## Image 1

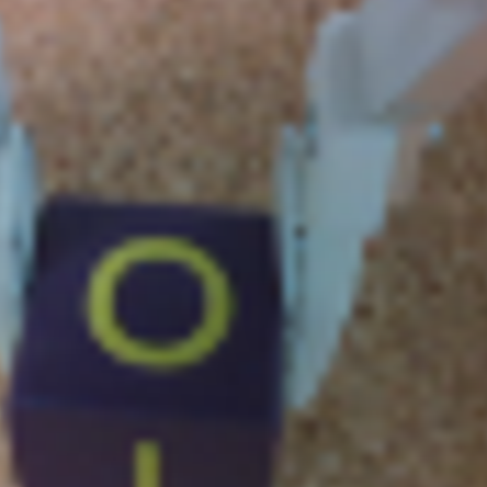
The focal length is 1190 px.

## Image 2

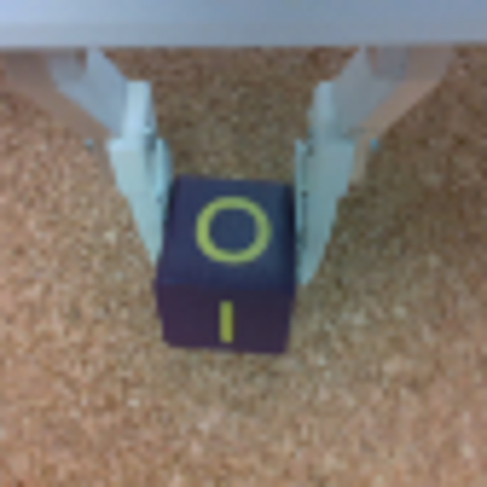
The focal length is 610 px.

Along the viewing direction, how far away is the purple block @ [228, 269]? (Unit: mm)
160

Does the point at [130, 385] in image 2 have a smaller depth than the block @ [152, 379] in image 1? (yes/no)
No.

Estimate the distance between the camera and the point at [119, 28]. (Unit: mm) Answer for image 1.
262

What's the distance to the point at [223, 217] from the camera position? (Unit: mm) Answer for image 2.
168

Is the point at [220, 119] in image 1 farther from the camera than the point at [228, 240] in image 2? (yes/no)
Yes.

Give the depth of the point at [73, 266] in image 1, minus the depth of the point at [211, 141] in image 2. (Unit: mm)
-48

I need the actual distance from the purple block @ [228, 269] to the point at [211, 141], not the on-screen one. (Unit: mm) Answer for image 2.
68

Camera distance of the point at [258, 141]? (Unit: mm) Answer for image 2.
213

